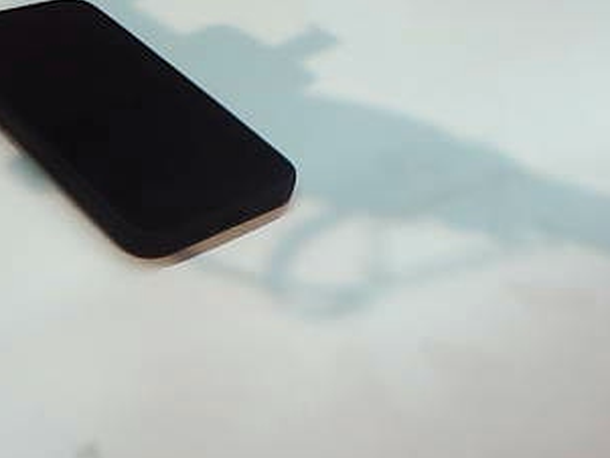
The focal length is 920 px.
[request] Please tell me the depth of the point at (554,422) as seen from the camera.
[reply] The distance between the lens and the point at (554,422) is 0.296 m.
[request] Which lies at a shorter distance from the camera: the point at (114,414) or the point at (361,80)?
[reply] Of the point at (114,414) and the point at (361,80), the lower depth value goes to the point at (114,414).
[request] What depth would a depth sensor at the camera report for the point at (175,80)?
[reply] The depth of the point at (175,80) is 0.389 m.
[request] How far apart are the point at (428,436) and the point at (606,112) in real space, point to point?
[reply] The real-world distance between the point at (428,436) and the point at (606,112) is approximately 0.238 m.
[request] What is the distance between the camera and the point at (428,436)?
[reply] The point at (428,436) has a depth from the camera of 0.281 m.
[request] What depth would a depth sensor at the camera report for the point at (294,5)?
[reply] From the viewpoint of this photo, the point at (294,5) is 0.490 m away.
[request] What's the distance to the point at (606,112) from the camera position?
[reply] The distance from the camera to the point at (606,112) comes out to 0.458 m.
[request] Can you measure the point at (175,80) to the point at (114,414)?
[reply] The distance from the point at (175,80) to the point at (114,414) is 0.172 m.
